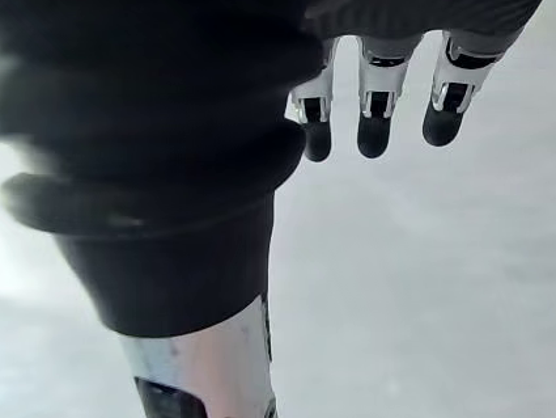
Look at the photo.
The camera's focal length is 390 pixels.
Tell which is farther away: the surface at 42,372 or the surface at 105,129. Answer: surface at 42,372
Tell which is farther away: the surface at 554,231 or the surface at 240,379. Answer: surface at 554,231
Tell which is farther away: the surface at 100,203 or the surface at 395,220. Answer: surface at 395,220
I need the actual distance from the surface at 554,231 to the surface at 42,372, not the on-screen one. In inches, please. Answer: 14.2
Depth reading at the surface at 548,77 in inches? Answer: 11.7
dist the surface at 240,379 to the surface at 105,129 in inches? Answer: 1.8
